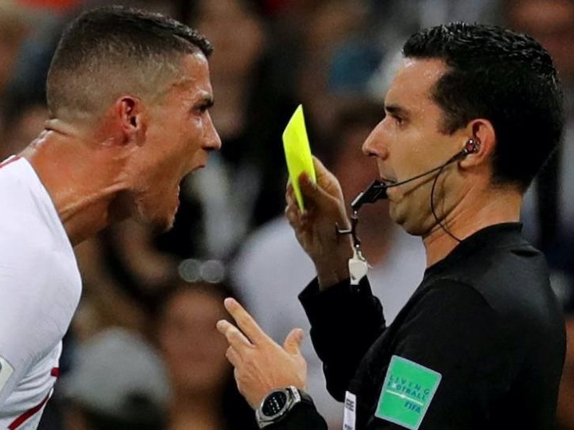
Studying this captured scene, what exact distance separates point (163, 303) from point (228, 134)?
58.4 inches

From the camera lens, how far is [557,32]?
1327 centimetres

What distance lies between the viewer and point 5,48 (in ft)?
46.3

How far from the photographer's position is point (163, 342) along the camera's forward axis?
12.1m

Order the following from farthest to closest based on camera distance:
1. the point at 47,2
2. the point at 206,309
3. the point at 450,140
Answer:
the point at 47,2 > the point at 206,309 > the point at 450,140

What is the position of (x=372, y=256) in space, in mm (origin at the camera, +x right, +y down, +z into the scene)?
(321, 154, 11907)

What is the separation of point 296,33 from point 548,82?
8456mm

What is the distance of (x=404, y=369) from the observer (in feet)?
20.7

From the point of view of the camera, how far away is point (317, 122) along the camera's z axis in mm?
13914

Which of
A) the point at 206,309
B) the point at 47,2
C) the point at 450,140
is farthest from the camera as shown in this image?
the point at 47,2

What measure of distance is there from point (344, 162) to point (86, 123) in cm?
521

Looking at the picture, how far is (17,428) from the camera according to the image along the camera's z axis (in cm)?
689

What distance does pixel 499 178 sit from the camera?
6767 mm

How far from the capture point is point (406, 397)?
6.25 m

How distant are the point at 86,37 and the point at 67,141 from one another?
0.32 m

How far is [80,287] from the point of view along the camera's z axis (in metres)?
6.62

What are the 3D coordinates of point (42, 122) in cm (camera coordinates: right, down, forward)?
(-95, -36, 1232)

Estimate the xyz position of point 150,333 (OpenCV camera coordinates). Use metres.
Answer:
(-0.53, 0.46, 12.29)

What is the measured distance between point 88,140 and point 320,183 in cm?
74

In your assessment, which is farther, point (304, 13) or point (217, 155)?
point (304, 13)

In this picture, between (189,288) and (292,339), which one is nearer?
(292,339)

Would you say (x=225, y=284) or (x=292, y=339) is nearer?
(x=292, y=339)

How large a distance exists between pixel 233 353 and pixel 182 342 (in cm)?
498
